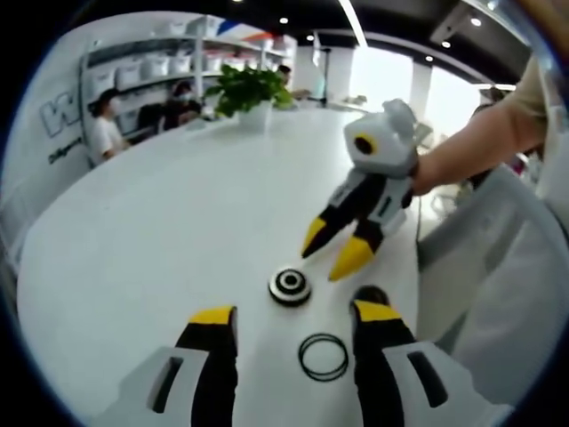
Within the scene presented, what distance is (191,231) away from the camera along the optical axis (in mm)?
251

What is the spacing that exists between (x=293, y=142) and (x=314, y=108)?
1227 millimetres

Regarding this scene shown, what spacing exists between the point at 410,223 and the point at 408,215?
0.95 inches

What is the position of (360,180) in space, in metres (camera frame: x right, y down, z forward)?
(0.085, -0.046, 0.215)

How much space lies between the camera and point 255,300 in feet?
0.591

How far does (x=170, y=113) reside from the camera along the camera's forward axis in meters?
1.505

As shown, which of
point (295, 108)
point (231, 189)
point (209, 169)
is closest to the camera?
point (231, 189)

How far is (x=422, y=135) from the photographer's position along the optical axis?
0.723 meters

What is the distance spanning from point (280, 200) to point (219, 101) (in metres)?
0.614

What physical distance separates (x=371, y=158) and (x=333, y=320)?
171 millimetres

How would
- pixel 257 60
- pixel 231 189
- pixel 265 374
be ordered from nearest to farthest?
pixel 265 374, pixel 231 189, pixel 257 60

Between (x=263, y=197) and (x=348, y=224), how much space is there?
0.159 m

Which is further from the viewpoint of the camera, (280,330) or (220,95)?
(220,95)

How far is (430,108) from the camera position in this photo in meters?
3.103

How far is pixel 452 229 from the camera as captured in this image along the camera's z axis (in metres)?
0.196

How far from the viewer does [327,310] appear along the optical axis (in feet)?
0.574

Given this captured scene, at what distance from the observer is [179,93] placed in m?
1.569

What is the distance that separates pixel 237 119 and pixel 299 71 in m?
4.232

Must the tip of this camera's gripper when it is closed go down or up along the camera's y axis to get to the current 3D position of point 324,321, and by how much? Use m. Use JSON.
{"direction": "down", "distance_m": 0.043}

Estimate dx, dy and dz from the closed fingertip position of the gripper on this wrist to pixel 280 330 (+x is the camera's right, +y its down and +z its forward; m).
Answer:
(-0.013, 0.047, 0.041)

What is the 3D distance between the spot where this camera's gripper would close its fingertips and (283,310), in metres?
0.068

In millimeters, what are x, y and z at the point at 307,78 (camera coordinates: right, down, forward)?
(422, -3504, 3791)

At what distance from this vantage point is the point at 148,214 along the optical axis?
0.275 meters

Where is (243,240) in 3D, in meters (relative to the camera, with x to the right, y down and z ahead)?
(-0.063, 0.030, 0.245)

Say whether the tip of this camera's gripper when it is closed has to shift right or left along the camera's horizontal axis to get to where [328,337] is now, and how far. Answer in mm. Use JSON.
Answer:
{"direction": "right", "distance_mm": 33}

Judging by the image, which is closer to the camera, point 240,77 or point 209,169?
point 209,169

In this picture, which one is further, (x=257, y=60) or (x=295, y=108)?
(x=257, y=60)
